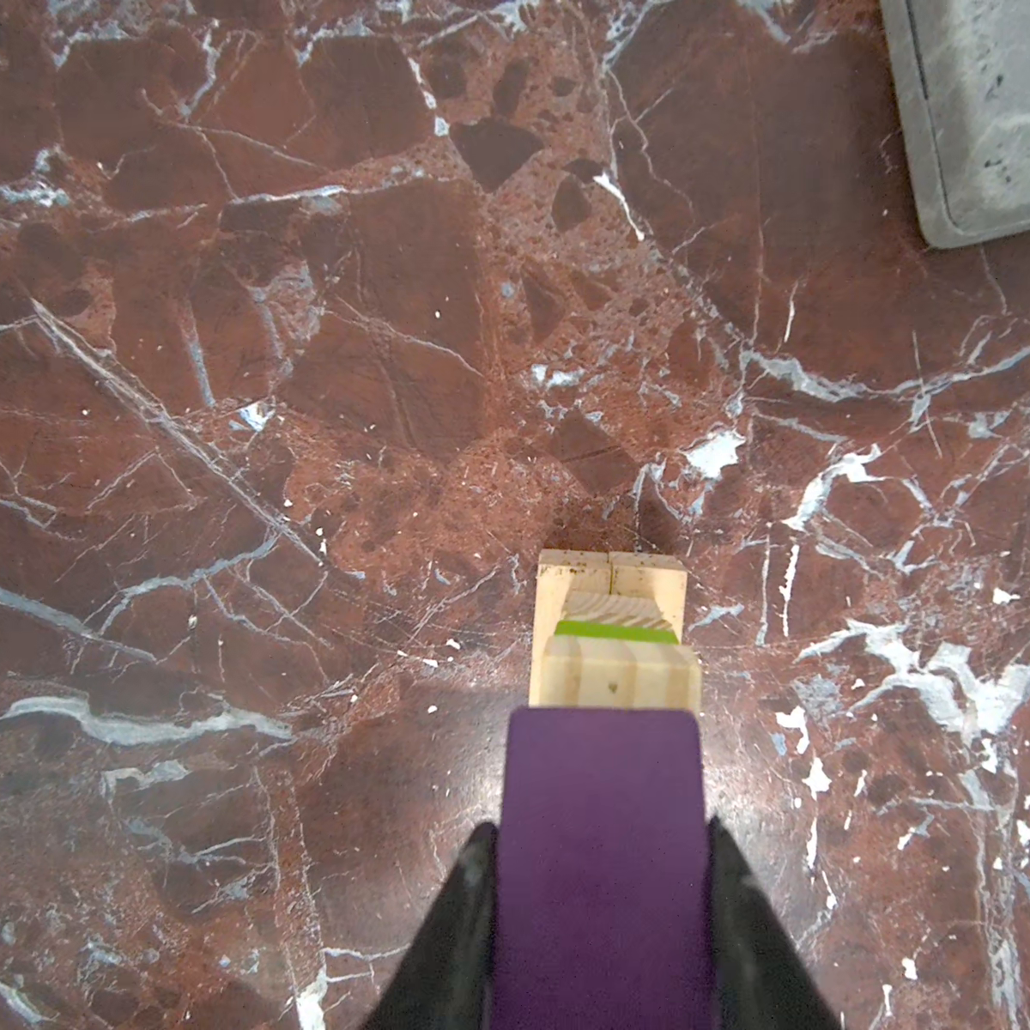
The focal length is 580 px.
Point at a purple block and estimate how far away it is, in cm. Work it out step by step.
Location: (605, 842)
Endpoints: (496, 869), (707, 869)
Size in the image = 707 − 496 = 211 px
Physical size ≈ 2.9 cm
Depth = focal length × physical size / size in the image = 580 × 2.9 / 211 = 8.0 cm
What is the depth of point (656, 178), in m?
0.210
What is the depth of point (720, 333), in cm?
21.4
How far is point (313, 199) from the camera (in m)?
0.214
